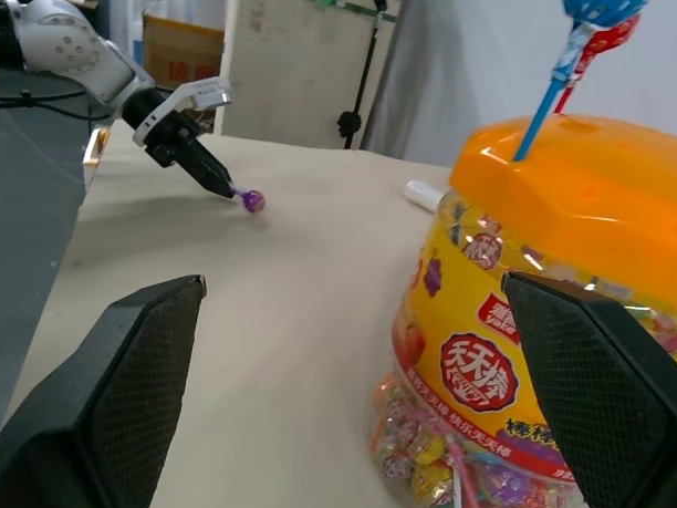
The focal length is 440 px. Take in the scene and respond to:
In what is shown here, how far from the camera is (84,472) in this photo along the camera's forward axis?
0.182 feet

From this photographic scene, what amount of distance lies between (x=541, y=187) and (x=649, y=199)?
1.28 inches

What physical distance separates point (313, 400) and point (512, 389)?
0.470 feet

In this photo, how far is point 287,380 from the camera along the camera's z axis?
288 millimetres

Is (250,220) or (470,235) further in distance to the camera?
(250,220)

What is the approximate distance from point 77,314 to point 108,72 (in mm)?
248

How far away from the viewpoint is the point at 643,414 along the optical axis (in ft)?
0.197

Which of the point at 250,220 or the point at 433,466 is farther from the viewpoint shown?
the point at 250,220

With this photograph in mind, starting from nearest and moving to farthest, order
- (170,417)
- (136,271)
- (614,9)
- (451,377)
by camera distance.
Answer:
(170,417)
(614,9)
(451,377)
(136,271)

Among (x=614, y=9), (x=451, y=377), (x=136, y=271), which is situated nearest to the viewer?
(x=614, y=9)

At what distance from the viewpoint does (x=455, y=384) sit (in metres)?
0.187

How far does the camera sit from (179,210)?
44.1 centimetres

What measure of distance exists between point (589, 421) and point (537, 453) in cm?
12.7

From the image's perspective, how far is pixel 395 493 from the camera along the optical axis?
240mm

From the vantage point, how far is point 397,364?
0.723 feet

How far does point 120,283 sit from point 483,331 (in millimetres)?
274

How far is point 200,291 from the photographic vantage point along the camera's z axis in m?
0.095

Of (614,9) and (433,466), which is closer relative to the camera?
(614,9)

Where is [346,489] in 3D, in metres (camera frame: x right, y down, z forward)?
(0.004, 0.129, 0.237)

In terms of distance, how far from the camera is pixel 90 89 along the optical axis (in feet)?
1.354

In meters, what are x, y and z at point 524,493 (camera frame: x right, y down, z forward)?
(0.085, 0.110, 0.198)

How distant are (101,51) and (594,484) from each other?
476mm

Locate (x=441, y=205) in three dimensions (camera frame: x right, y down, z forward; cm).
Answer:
(4.6, -2.2, 19.4)
